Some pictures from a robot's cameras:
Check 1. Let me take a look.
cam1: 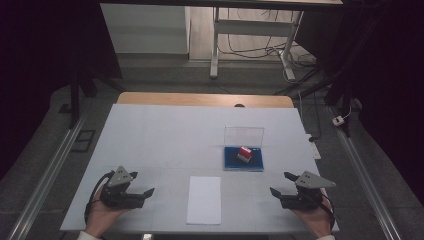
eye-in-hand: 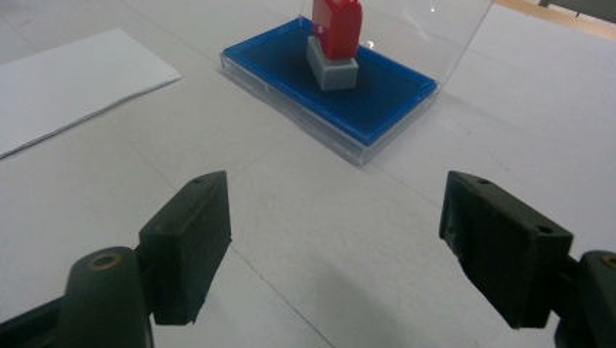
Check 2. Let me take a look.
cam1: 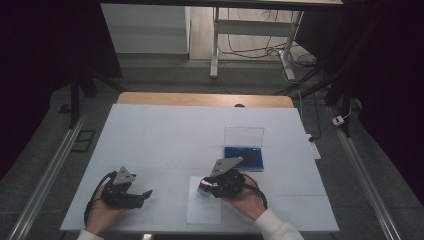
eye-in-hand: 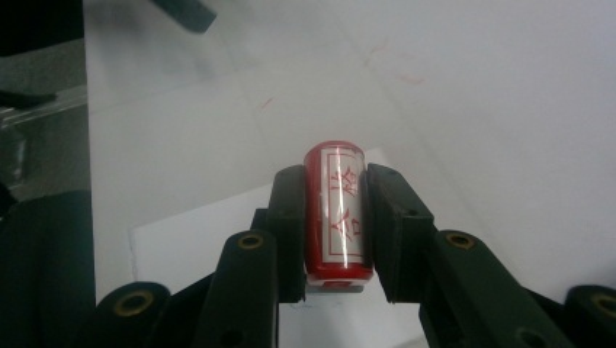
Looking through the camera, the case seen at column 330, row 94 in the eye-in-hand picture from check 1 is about 206 mm away.
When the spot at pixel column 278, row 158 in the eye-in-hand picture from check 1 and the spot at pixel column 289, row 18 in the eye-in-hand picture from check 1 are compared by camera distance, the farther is the spot at pixel column 289, row 18 in the eye-in-hand picture from check 1.
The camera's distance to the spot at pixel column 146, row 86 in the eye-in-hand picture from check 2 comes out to 227 mm.
